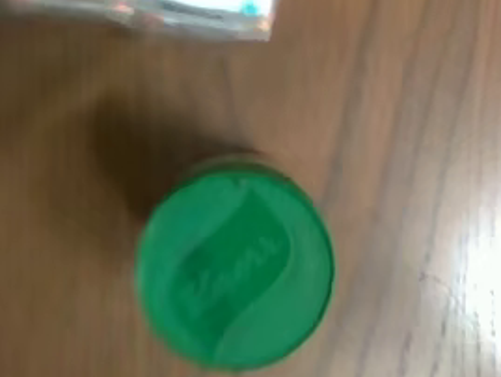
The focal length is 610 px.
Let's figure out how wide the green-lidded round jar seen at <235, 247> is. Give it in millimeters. 65
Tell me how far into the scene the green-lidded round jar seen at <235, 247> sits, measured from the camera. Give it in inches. 8
